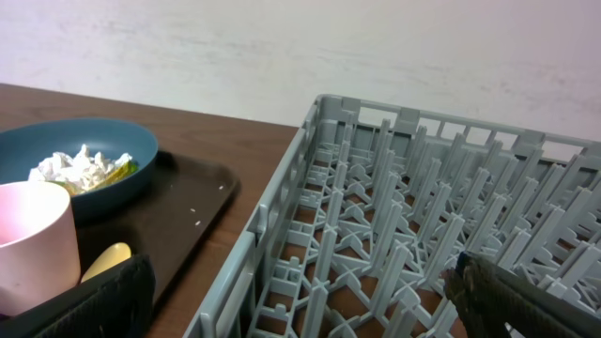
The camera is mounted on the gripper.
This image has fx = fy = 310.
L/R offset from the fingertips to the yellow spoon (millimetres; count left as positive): +169
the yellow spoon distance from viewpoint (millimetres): 283
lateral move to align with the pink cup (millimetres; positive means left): +175
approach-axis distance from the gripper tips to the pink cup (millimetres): 92
